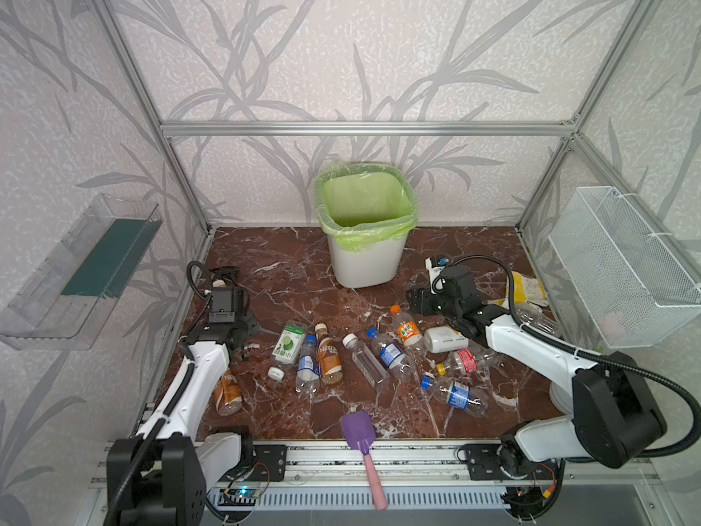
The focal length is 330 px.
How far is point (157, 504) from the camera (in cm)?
40.0
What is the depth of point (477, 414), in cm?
79.1
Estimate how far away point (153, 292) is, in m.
0.970
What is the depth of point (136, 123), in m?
0.897
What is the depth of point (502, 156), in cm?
108.0
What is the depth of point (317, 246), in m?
1.183
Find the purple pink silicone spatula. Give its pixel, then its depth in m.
(359, 427), 0.793 m
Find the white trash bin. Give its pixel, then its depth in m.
(370, 266), 1.035 m
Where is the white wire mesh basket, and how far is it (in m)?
(637, 293), 0.639 m
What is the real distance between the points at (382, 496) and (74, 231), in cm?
84.7
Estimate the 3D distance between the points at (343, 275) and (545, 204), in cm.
75.4
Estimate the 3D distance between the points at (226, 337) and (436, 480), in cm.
56.2
